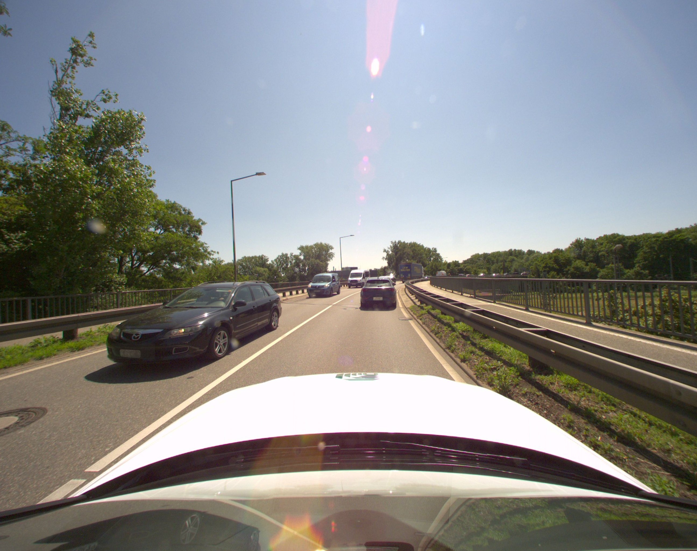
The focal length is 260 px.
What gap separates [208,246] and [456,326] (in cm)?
1631

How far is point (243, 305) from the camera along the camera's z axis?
240 inches

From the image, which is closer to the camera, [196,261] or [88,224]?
[88,224]

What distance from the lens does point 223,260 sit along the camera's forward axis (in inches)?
736

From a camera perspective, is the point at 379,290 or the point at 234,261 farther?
the point at 234,261

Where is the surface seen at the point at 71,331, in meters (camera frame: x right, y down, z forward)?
(-6.43, 1.30, 5.95)

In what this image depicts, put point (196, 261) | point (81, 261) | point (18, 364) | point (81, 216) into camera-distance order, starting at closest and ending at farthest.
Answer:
point (18, 364) < point (81, 216) < point (81, 261) < point (196, 261)

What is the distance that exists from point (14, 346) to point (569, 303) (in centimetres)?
1232

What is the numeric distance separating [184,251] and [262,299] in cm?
1306

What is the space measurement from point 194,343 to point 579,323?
8184 mm

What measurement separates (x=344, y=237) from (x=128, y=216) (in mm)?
36908

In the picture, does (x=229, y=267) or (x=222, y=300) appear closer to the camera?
(x=222, y=300)

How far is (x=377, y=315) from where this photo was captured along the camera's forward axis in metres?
9.98

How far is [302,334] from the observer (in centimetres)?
708

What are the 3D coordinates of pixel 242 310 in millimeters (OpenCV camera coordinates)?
(-2518, 808, 5913)

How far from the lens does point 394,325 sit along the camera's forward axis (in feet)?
26.0

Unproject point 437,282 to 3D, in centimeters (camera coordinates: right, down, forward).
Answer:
(792, 81, 2466)

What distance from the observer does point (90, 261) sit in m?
9.57

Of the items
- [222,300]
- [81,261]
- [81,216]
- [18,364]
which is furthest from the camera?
[81,261]

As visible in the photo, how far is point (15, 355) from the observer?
15.9 ft

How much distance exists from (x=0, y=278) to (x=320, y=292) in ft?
48.7

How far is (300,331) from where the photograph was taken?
7411 millimetres

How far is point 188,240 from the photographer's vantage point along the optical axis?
53.8 ft
